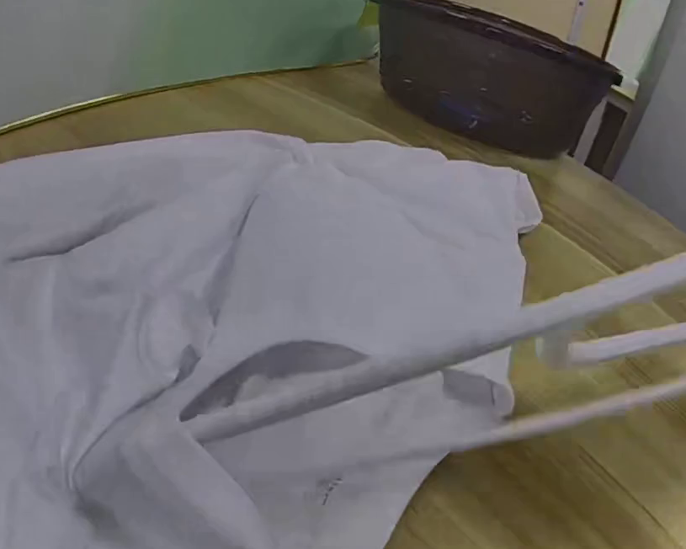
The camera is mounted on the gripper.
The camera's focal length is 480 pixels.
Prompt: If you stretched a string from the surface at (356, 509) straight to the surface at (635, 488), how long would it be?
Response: 171 mm

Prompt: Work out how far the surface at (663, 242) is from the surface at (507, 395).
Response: 439 mm

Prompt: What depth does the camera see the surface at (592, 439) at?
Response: 247 mm

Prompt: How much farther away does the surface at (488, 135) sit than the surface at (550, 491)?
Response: 383 mm

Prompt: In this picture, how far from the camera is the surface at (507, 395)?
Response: 242 mm

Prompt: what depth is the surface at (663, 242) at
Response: 527 mm

